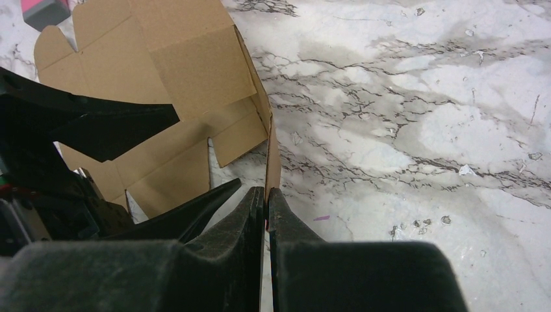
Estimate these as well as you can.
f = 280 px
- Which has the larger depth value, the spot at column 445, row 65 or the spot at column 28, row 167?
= spot at column 445, row 65
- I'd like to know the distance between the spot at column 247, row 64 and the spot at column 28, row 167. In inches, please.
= 4.5
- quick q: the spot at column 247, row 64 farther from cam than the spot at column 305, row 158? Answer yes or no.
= No.
